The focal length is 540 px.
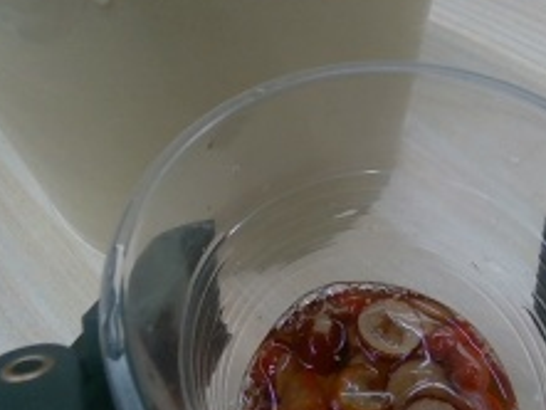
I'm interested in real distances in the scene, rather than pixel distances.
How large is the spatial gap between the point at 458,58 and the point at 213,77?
6.13 inches

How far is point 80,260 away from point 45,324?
0.076 ft

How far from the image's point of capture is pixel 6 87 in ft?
0.41

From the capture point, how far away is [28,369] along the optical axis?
0.07 m

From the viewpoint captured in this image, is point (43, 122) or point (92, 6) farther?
point (43, 122)

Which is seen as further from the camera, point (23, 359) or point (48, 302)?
point (48, 302)

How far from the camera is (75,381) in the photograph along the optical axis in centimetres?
6.4

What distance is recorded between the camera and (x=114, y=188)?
0.15 metres

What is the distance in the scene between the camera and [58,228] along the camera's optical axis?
0.625 ft

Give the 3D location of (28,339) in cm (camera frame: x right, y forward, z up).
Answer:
(-7.1, 16.4, -4.0)

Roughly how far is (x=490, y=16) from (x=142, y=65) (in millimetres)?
203

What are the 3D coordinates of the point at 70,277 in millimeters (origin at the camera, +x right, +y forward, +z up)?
(-64, 177, -23)

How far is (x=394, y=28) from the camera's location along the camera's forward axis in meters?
0.14

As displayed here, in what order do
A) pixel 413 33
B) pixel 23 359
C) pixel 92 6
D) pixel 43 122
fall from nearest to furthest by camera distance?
pixel 23 359 → pixel 92 6 → pixel 43 122 → pixel 413 33

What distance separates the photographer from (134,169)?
138mm

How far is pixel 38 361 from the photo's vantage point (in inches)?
2.69
